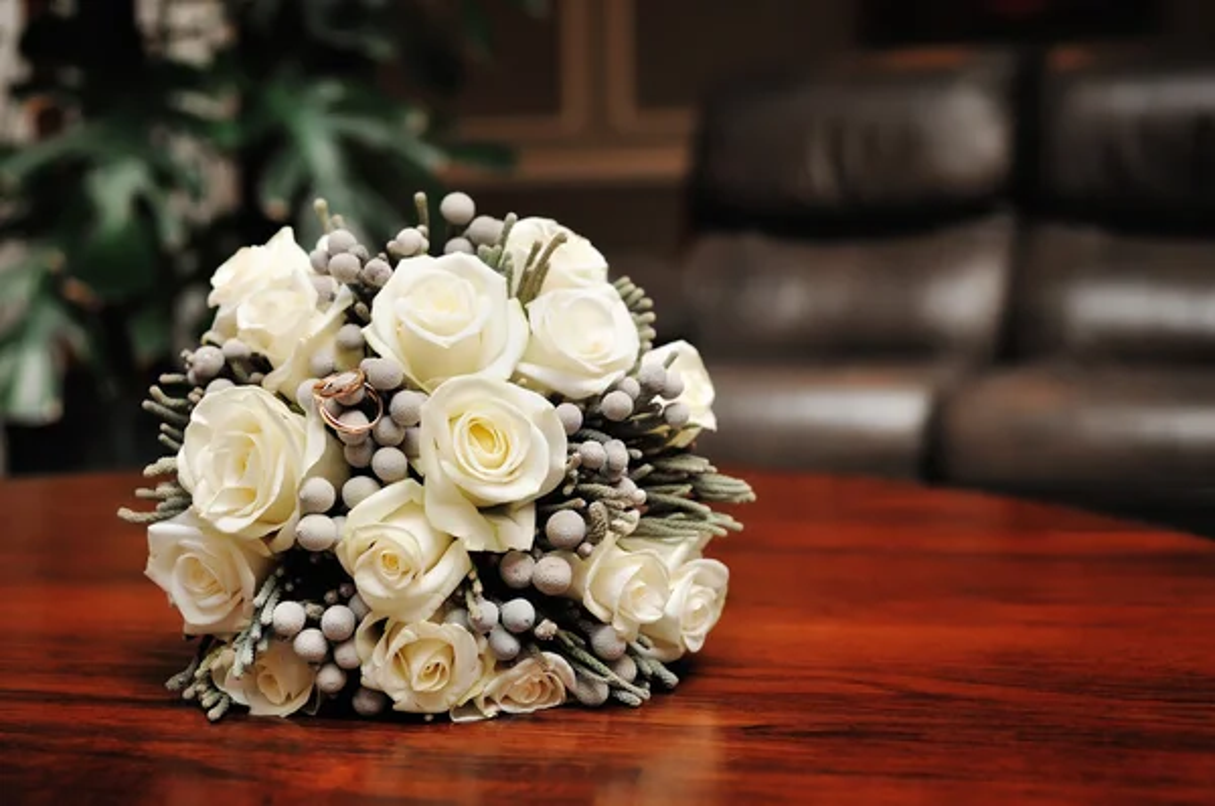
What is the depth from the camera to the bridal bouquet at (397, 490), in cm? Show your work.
Edge pixels: (138, 490), (752, 490)
Physical size across the view ≈ 27.2 cm
Size in the image = 752 - 138 = 614 px
Focal length ≈ 1450 px
Depth = focal length × physical size / size in the image = 1450 × 27.2 / 614 = 64.2 cm
